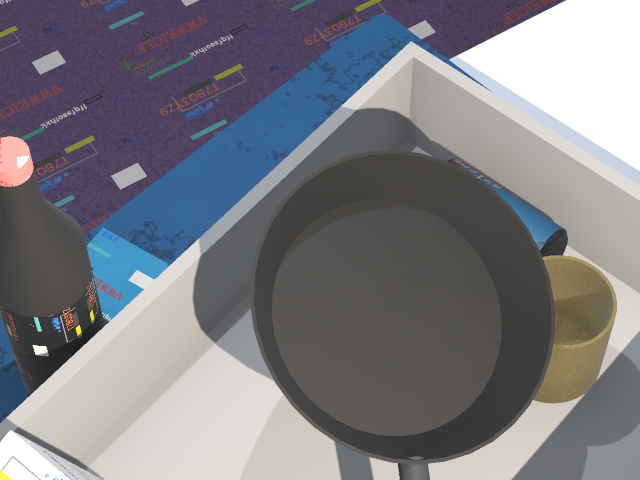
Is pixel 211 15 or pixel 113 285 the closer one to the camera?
pixel 113 285

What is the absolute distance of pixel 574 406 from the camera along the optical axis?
130.3 centimetres

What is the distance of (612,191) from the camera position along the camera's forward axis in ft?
4.24

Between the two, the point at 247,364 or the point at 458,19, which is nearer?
the point at 247,364

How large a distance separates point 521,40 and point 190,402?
1.617ft

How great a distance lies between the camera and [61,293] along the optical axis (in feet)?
3.83

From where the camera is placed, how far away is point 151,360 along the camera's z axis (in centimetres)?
128.4

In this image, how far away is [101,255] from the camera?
1360mm

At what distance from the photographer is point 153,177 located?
2.45 m

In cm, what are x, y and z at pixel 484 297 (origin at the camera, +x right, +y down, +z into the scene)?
(12.9, 4.5, 124.8)

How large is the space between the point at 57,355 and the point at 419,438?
11.27 inches

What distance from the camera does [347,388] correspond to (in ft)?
3.92

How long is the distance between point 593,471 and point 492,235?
208 millimetres

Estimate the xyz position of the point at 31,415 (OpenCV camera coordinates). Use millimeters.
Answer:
(-212, 129, 1171)

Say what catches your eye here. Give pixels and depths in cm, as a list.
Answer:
- bottle [41,273]: 114.5 cm

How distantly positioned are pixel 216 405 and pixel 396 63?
1.071 ft

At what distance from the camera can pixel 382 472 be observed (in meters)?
1.27

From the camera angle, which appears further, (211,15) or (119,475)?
(211,15)
